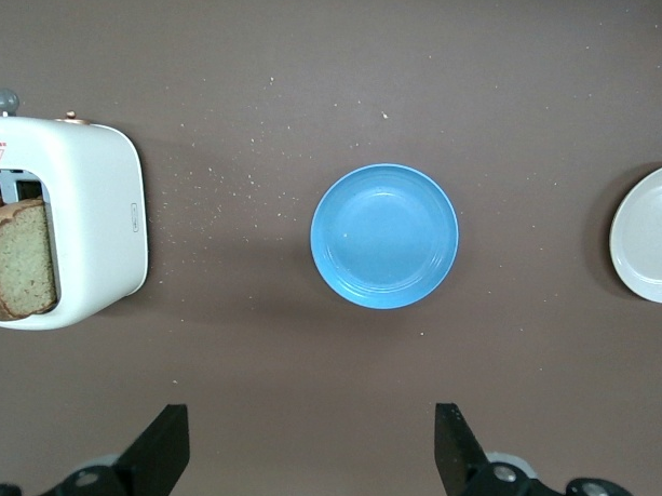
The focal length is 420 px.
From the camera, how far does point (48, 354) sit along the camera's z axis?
634 mm

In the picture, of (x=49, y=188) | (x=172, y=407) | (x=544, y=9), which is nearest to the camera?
(x=172, y=407)

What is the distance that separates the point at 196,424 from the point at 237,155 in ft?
1.370

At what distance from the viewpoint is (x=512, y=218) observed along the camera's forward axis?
0.574 m

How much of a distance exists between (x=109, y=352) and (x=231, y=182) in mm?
322

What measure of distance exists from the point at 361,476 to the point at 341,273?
34.0cm

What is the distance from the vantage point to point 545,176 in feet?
1.839

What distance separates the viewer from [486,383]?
0.624 m

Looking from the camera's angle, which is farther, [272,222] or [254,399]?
[254,399]

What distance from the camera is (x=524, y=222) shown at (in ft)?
1.884

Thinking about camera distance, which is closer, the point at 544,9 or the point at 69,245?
the point at 69,245

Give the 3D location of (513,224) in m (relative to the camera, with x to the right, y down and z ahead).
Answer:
(0.254, -0.033, 0.575)

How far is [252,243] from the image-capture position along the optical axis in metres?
0.591

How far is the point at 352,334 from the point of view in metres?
0.614

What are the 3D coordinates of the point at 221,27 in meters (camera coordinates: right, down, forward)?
(-0.139, -0.280, 0.536)

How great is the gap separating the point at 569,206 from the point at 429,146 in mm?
213

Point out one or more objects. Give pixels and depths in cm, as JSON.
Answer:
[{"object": "blue plate", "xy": [383, 236], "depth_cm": 57.8}, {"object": "toaster", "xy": [93, 223], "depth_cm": 45.5}]

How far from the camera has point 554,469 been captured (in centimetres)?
65.0
